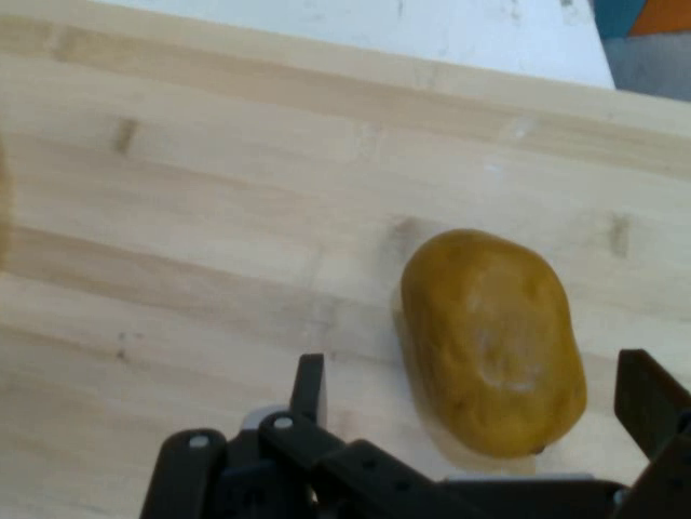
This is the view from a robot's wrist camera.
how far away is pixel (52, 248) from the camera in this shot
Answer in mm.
about 317 mm

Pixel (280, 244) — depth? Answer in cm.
about 31.3 cm

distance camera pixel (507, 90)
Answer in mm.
about 339 mm

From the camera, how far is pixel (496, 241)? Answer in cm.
about 26.3 cm

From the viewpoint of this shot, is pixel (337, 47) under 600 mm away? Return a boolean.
true

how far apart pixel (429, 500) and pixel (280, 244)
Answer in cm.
about 22.4 cm

